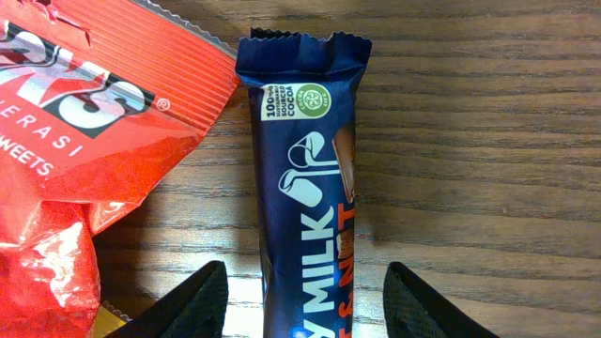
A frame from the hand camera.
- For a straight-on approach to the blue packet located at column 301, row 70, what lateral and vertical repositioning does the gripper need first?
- Needs 0.1 centimeters right and 6.0 centimeters up to point at the blue packet located at column 301, row 70.
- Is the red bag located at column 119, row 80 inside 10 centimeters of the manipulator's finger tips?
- Yes
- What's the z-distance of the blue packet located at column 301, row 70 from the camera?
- That's 8.1 centimeters.
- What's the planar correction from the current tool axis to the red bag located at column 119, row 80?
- The alignment correction needed for the red bag located at column 119, row 80 in gripper coordinates is 4.9 centimeters left and 5.8 centimeters up.
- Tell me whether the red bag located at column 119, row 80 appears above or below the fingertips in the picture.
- The red bag located at column 119, row 80 appears above the fingertips in the picture.
